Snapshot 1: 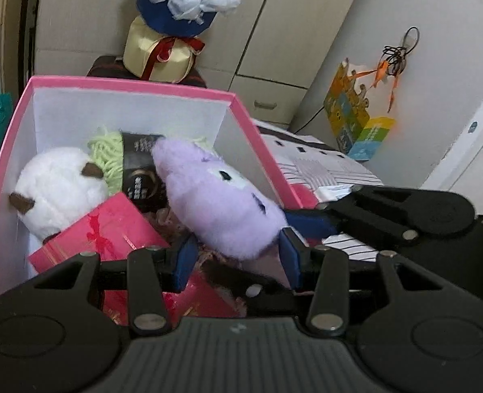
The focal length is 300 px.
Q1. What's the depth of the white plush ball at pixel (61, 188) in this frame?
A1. 180 millimetres

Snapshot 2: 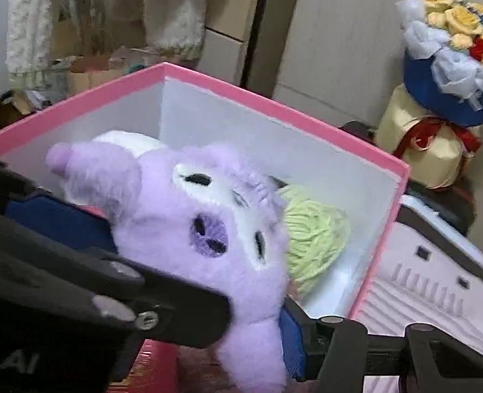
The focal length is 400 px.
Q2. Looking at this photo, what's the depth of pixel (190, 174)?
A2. 141 millimetres

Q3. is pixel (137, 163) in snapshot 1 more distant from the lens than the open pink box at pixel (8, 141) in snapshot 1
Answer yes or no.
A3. yes

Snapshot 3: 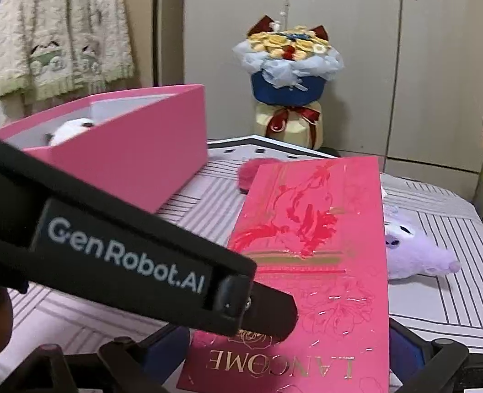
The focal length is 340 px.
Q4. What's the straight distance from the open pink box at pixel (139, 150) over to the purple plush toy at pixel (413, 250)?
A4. 250 millimetres

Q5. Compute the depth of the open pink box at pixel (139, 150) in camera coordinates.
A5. 304 millimetres

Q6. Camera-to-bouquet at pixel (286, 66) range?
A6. 764 millimetres

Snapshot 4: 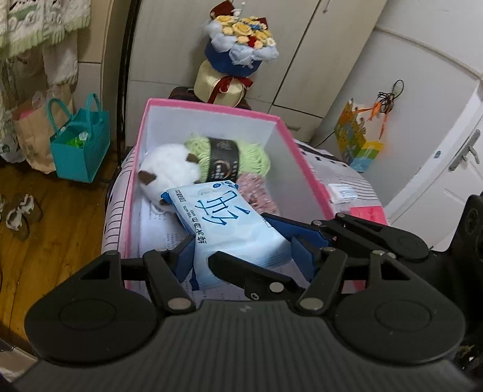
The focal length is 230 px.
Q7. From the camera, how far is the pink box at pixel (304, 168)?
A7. 280 millimetres

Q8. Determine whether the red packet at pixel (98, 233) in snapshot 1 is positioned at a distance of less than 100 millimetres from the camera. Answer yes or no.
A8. no

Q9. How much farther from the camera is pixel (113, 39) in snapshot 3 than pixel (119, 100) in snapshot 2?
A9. 833 millimetres

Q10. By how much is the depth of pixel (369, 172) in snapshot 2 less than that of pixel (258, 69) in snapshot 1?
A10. 768 millimetres

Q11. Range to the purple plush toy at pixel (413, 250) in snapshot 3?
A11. 234 millimetres

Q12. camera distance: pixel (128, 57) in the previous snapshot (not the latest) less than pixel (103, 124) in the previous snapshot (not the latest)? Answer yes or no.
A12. no

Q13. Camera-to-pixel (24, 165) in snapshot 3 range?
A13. 49 millimetres

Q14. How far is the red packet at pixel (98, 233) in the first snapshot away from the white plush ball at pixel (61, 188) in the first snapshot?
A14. 41 millimetres

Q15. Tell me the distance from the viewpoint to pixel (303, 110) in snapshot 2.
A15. 1004 millimetres

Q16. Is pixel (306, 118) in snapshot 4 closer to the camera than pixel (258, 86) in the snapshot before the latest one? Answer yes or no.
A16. no

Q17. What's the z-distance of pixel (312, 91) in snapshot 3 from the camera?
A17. 829 millimetres

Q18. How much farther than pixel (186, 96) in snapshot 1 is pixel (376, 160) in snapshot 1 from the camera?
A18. 597 millimetres

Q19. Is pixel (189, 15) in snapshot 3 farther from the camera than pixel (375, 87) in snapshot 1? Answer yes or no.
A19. yes

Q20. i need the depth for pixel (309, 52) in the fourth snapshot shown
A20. 877 millimetres

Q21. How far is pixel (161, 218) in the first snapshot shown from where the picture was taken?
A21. 234 millimetres

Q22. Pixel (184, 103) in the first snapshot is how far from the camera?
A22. 276 millimetres

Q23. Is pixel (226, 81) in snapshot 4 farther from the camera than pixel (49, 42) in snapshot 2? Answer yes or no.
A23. no

